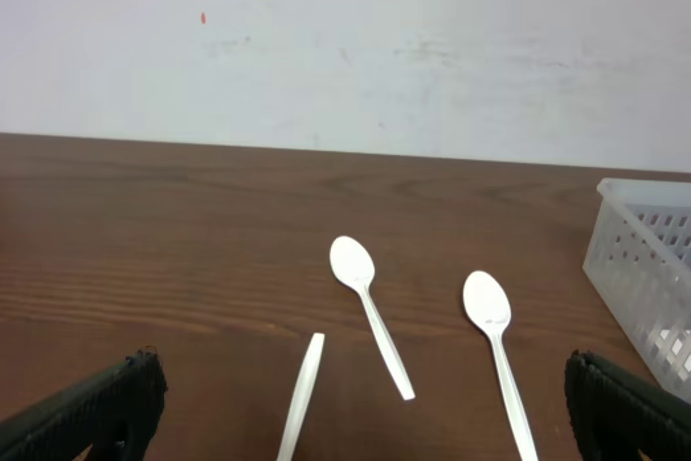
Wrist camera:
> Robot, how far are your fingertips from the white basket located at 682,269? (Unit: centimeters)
That's about 27.1 cm.
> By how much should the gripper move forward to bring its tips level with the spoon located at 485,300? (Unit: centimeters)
It's 22.1 cm.
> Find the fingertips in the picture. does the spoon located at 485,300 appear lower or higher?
In the picture, the spoon located at 485,300 appears higher than the fingertips.
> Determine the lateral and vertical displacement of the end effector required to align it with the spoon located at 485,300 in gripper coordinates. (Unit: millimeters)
The alignment correction needed for the spoon located at 485,300 in the tool frame is 103 mm to the right and 141 mm down.
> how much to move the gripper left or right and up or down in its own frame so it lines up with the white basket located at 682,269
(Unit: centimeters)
You'd move 20.5 cm to the right and 7.3 cm down.
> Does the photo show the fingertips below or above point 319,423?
In the photo, the fingertips are above point 319,423.
